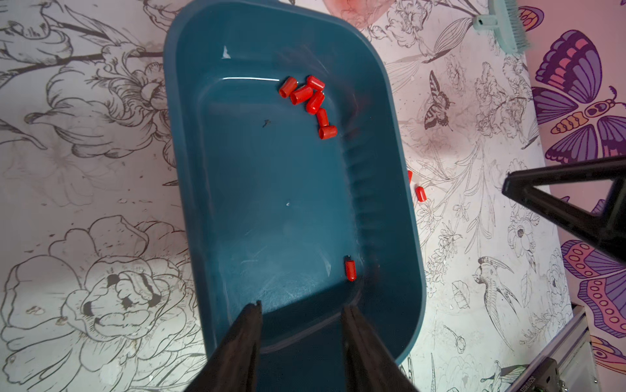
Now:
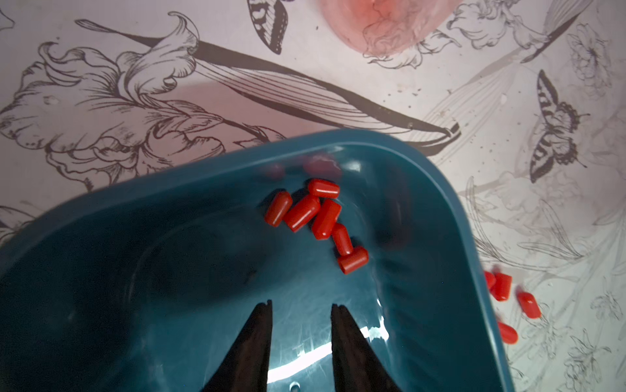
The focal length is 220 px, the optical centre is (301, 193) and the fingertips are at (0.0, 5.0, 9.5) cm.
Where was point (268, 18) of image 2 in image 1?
out of view
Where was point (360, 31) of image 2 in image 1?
[339, 12]
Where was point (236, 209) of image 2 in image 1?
[263, 80]
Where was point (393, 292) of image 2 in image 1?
[350, 154]
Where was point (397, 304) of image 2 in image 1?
[352, 161]
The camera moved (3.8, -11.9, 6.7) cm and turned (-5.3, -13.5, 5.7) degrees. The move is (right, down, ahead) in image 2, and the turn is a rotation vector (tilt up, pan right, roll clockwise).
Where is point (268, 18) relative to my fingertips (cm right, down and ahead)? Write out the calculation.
Match in image 1: out of view, so can't triangulate
Depth ≈ 13.6 cm
Right of the camera ≈ -2.0 cm
Down from the camera ≈ -10.1 cm
Offset = (right, down, depth) - fingertips = (-2.0, -10.1, 13.6) - (0.0, 5.0, 9.5) = (-2.0, -15.1, 4.1) cm
Would the fingertips close on that exact spot? no
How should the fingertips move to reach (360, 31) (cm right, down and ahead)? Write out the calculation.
Match in image 1: (339, 12)
Lens distortion: small, but non-square pixels can throw off triangulation
Depth ≈ 14.9 cm
Right of the camera ≈ 4.0 cm
Down from the camera ≈ -10.3 cm
Offset = (right, down, depth) - fingertips = (4.0, -10.3, 14.9) - (0.0, 5.0, 9.5) = (4.0, -15.3, 5.4) cm
Would the fingertips close on that exact spot? no
